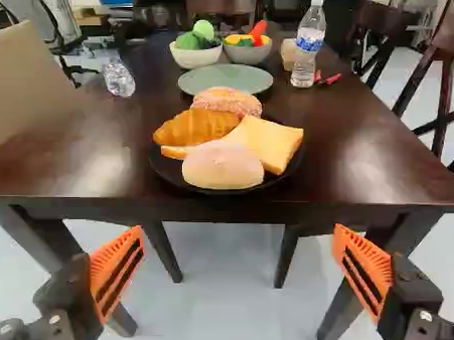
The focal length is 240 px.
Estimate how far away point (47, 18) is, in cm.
205.4
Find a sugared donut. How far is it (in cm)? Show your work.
Position in the image: (228, 101)
Endpoints: (196, 95), (261, 108)
Span in pixels = √((261 − 196)² + (108 − 95)²) = 66 px
Physical span ≈ 12.5 cm
Depth = focal length × physical span ÷ span in pixels = 240 × 12.5 ÷ 66 = 45.5 cm
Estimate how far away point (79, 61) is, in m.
3.35
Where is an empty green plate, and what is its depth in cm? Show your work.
Position in the image: (225, 79)
Endpoints: (178, 79), (272, 78)
Span in pixels = √((272 − 178)² + (79 − 78)²) = 94 px
Physical span ≈ 25.2 cm
Depth = focal length × physical span ÷ span in pixels = 240 × 25.2 ÷ 94 = 64.3 cm
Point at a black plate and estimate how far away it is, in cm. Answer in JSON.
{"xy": [170, 172], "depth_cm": 35.4}
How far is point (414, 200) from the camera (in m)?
0.32
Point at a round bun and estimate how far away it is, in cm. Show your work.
Position in the image: (222, 166)
Endpoints: (182, 164), (262, 164)
Span in pixels = 262 − 182 = 80 px
Physical span ≈ 10.8 cm
Depth = focal length × physical span ÷ span in pixels = 240 × 10.8 ÷ 80 = 32.4 cm
